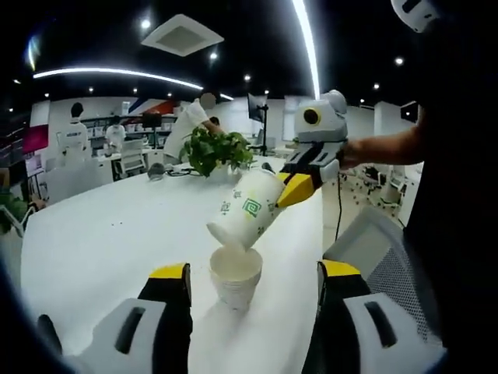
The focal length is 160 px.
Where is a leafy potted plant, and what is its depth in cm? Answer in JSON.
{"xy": [218, 149], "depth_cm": 79.5}
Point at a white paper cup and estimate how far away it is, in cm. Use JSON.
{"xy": [236, 274], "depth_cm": 19.0}
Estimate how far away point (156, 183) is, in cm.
85.7
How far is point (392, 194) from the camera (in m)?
2.42
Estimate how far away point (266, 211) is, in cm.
17.4
